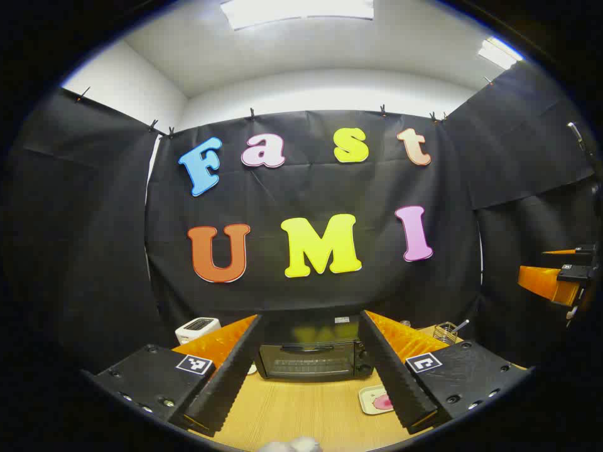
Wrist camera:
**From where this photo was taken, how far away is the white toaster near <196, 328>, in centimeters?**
57.3cm

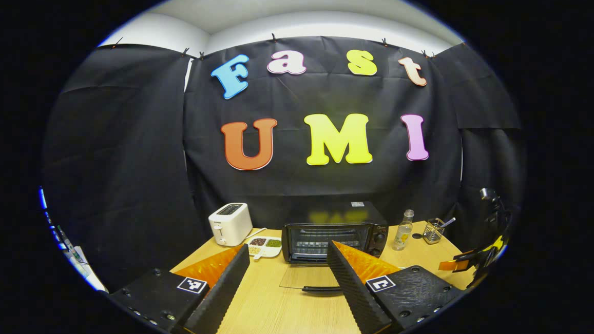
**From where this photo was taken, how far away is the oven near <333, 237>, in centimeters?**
55.5cm

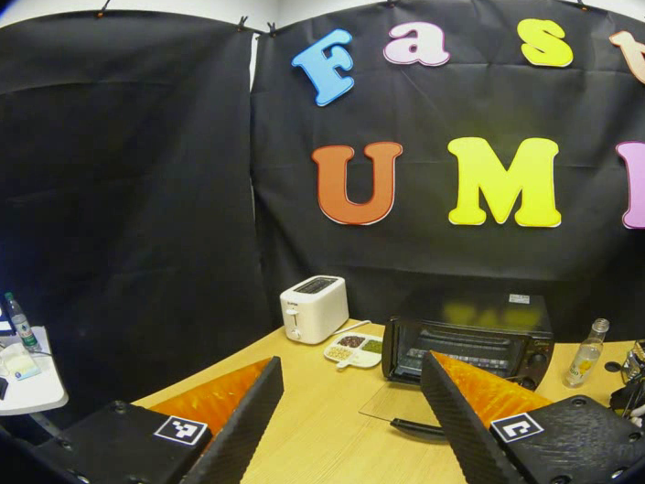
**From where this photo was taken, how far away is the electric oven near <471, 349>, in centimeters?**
55.6cm

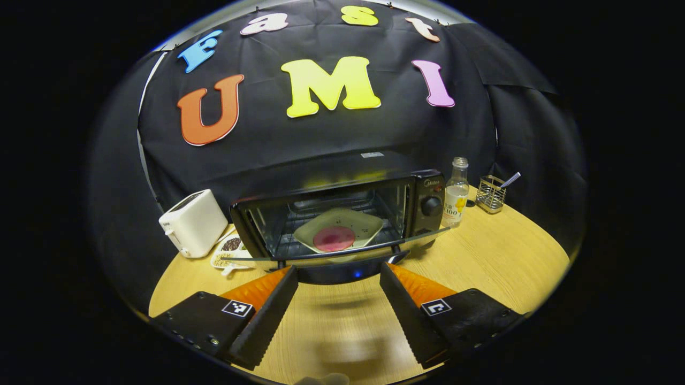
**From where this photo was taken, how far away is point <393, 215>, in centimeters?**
30.9cm

